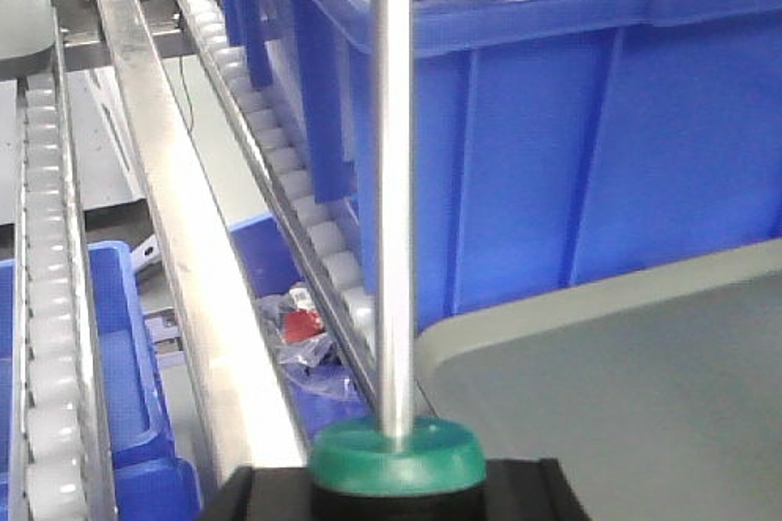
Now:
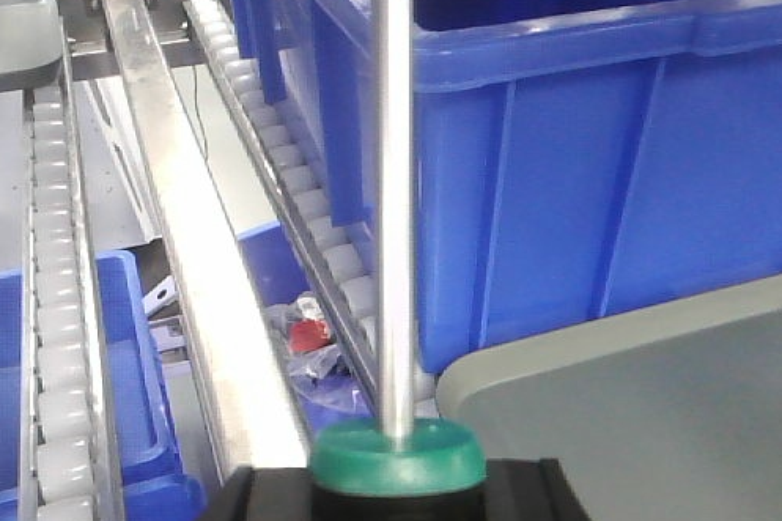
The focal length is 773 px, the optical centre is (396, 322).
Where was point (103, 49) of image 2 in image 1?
[95, 40]
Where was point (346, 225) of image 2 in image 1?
[329, 203]
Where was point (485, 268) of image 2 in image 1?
[456, 234]
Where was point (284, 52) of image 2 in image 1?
[270, 42]
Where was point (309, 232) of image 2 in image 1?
[293, 210]
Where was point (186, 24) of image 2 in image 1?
[178, 15]
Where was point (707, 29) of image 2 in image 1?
[661, 0]
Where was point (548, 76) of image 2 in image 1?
[511, 46]
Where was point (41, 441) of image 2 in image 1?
[32, 404]
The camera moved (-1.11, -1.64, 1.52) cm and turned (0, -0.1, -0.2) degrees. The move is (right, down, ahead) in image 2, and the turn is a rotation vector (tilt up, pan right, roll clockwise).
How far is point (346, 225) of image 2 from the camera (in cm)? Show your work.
Same point in image 1: (329, 203)
Lens distortion: small
Without the rotation = (329, 203) rotated by (0, 0.1, 0.2) degrees = (331, 203)
Shift in y = 203 - 225 = -22 px
Pixels from centre = 203 - 322 = -119 px
Depth = (focal length * move down - pixels from centre * move ahead) / shift = (773 * (-1.64) - (-119) * 1.52) / (-22) = (-1267.72 - (-180.88)) / (-22) = -1086.84 / (-22) = 49.4 cm
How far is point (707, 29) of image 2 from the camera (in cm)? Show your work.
Same point in image 1: (661, 0)
Lens distortion: small
Without the rotation = (661, 0) rotated by (0, 0.1, 0.2) degrees = (664, 1)
Shift in x = 664 - 707 = -43 px
Pixels from centre = 664 - 396 = 268 px
Depth = (focal length * move right - pixels from centre * move ahead) / shift = (773 * (-1.11) - 268 * 1.52) / (-43) = (-858.03 - 407.36) / (-43) = -1265.39 / (-43) = 29.4 cm
